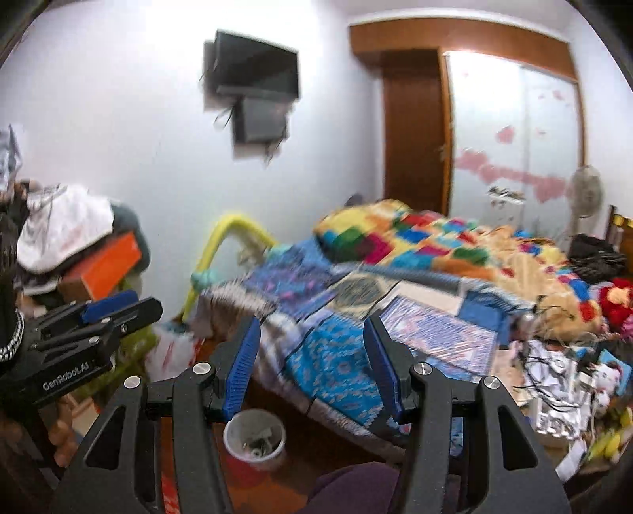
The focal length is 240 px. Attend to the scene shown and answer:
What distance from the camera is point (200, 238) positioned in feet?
4.119

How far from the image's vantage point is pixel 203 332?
2.572 ft

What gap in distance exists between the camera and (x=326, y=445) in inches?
26.10

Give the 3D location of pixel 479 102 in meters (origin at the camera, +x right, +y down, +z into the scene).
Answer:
(1.541, -1.436, 1.442)

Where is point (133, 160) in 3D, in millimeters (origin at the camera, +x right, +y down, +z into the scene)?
(-805, -462, 835)

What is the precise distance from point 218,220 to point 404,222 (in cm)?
102.4

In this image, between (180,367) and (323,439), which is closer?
(323,439)

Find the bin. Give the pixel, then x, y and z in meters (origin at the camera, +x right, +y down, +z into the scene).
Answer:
[255, 437], at (-0.181, 0.599, 0.659)

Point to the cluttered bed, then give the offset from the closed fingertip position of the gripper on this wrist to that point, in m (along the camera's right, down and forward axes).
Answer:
(455, 285), offset (0.481, 0.042, 0.570)

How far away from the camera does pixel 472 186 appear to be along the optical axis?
6.011 feet

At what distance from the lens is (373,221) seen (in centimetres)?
109.6

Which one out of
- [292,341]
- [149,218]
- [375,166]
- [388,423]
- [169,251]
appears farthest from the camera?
[375,166]

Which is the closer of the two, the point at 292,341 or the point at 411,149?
the point at 292,341

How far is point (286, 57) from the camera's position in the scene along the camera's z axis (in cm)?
122.6

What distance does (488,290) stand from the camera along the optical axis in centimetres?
62.0

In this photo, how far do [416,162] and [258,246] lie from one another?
223.7 cm

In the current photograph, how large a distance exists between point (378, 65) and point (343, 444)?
345.5cm

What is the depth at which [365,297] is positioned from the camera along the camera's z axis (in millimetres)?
691

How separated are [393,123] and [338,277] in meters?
2.684
